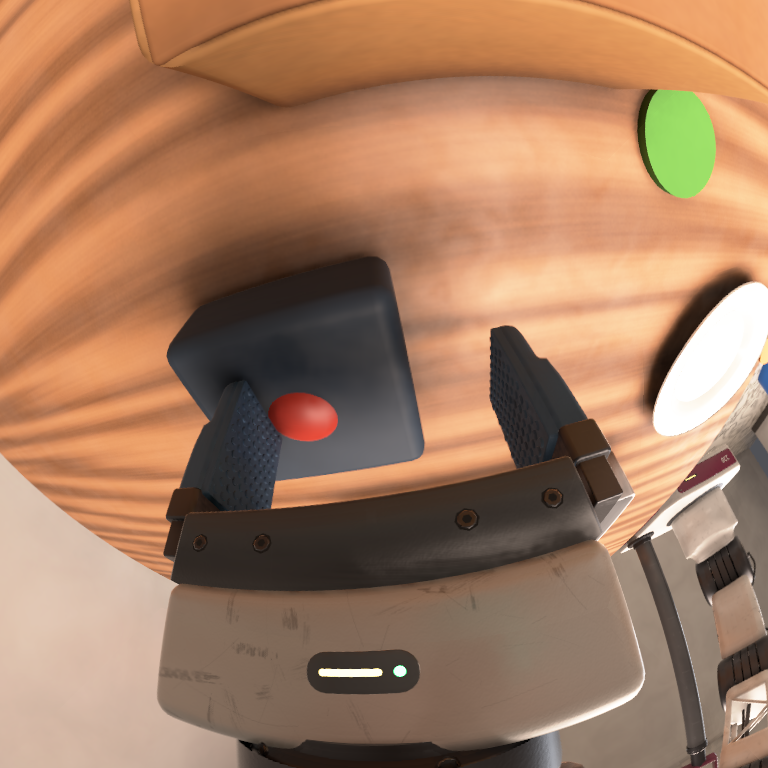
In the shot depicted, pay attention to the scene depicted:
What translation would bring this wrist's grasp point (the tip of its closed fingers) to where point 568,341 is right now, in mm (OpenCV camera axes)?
(116, -28, 46)

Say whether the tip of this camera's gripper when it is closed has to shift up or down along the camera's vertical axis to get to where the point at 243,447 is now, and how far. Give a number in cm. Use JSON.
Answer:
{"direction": "down", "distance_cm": 2.0}

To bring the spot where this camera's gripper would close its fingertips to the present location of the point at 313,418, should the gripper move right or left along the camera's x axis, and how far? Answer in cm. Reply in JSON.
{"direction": "left", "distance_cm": 2.6}

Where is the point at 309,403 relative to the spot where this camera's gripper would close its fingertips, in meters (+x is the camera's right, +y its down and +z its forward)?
(-0.026, 0.005, 0.001)

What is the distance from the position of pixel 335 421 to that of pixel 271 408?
28mm

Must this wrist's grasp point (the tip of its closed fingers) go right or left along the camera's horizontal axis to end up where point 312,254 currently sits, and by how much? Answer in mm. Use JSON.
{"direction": "left", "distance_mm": 28}

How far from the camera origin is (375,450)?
0.520ft

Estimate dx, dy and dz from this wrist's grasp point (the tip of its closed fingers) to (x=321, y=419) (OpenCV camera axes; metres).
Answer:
(-0.022, 0.013, 0.007)

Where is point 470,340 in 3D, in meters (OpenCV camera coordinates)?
(0.047, -0.024, 0.174)

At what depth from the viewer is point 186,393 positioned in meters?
0.185

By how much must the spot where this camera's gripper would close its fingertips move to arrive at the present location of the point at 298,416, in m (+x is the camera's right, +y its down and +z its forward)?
(-0.032, 0.011, 0.005)

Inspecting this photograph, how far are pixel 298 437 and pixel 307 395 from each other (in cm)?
2.5

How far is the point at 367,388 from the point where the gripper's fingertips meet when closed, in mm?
2

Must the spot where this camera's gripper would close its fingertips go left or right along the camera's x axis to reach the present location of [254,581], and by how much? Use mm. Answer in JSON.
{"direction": "left", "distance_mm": 22}

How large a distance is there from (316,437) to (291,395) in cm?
2.5

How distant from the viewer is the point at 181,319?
0.497 ft

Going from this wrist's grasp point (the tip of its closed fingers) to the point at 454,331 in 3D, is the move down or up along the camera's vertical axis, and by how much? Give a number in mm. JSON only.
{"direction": "up", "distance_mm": 30}

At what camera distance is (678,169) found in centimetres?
9.7

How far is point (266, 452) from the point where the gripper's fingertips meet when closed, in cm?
5.1

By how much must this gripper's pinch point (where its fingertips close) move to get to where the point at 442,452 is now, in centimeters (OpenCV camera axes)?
(4.7, 4.8, 10.7)
